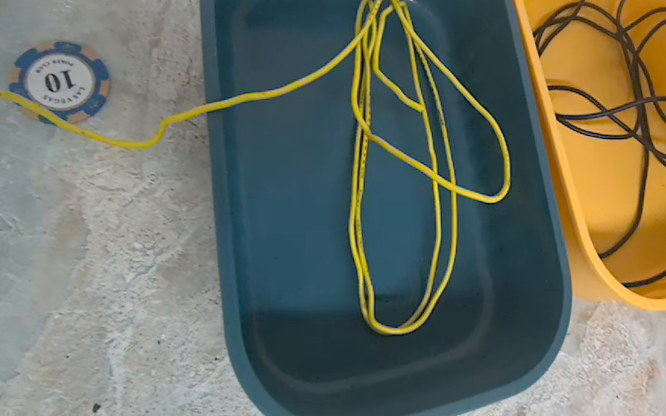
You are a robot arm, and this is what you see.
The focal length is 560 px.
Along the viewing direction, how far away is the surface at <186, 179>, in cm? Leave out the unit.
30.6
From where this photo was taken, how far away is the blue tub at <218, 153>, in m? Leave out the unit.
0.243
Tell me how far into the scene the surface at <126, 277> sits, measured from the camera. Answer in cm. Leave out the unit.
29.2
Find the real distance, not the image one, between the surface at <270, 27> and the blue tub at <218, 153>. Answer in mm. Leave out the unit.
113
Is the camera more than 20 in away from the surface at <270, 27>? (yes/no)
No
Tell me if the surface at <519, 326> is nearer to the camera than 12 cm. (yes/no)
No
